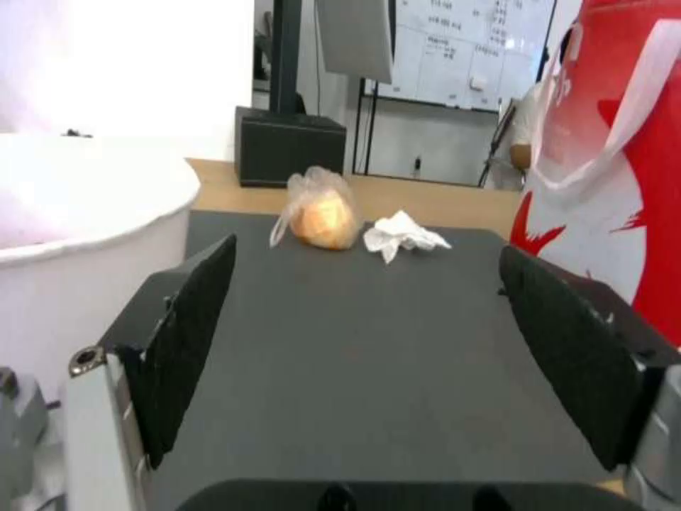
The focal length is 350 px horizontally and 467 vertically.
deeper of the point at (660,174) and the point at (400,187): the point at (400,187)
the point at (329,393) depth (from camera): 27.2 cm
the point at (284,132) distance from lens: 62.8 cm
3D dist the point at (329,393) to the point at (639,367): 22.2 cm
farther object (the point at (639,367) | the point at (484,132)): the point at (484,132)
